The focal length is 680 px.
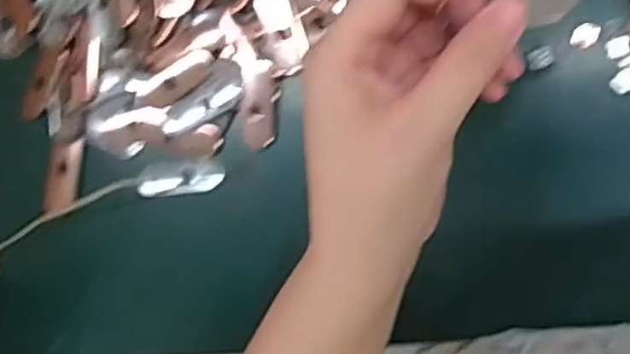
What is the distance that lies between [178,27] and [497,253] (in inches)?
8.80

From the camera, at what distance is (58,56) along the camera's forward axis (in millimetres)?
433

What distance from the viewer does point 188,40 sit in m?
0.409

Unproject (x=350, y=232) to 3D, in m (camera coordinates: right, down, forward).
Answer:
(0.013, 0.019, 0.244)

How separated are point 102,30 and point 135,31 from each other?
2.0 cm

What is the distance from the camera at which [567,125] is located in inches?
13.72

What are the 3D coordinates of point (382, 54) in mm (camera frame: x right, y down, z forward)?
(26, -47, 256)

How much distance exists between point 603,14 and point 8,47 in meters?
0.355

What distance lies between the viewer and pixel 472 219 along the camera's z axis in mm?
369

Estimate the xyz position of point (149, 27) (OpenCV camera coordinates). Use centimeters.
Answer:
(-9.5, -8.9, 41.2)

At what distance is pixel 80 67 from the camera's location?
1.419 feet

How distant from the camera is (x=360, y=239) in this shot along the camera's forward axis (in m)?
0.242

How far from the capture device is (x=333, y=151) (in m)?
0.239

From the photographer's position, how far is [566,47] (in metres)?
0.346

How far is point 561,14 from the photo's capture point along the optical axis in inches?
13.56

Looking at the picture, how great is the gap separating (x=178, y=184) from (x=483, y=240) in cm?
18.3
